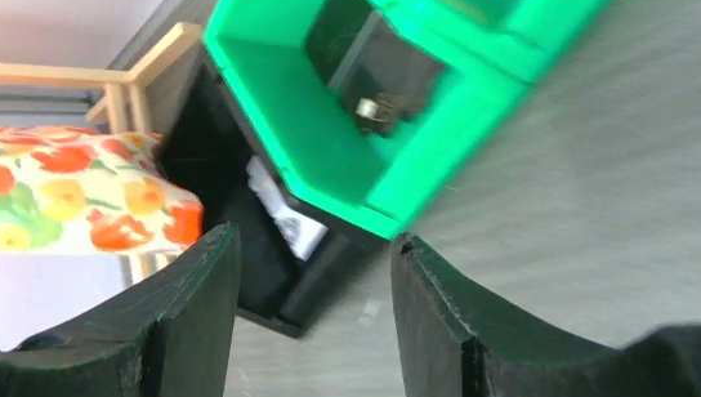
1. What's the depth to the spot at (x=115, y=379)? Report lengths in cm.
6.1 centimetres.
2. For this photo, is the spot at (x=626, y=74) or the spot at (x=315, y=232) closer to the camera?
The spot at (x=626, y=74).
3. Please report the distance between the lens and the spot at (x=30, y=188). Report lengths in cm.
33.4 centimetres.
